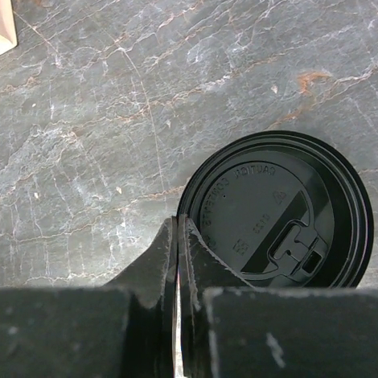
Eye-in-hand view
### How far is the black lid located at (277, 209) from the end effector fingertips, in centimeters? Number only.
5.7

